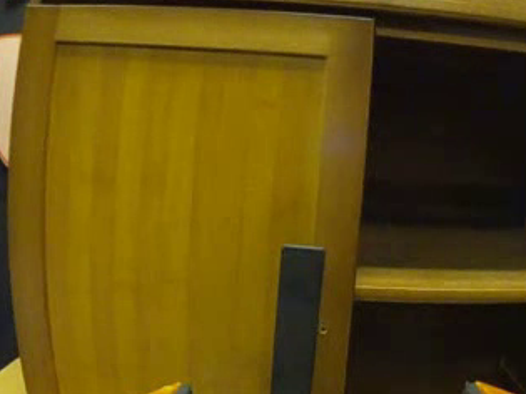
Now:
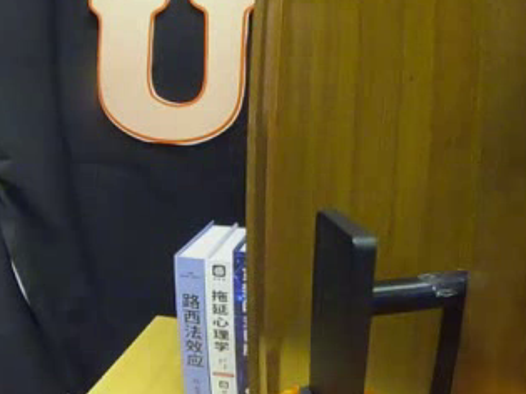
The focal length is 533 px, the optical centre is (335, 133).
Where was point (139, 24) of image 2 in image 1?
hidden
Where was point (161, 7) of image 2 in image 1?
hidden
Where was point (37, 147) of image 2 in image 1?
out of view
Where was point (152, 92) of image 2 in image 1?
hidden
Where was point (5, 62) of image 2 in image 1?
out of view
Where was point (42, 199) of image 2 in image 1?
out of view
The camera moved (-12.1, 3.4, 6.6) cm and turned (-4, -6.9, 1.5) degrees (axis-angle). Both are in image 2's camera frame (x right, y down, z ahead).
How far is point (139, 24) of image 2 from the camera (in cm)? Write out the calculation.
Match in image 1: hidden, so can't triangulate
Estimated depth ≈ 90.5 cm
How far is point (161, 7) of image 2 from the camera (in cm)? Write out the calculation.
Match in image 1: hidden, so can't triangulate
Estimated depth ≈ 90.1 cm
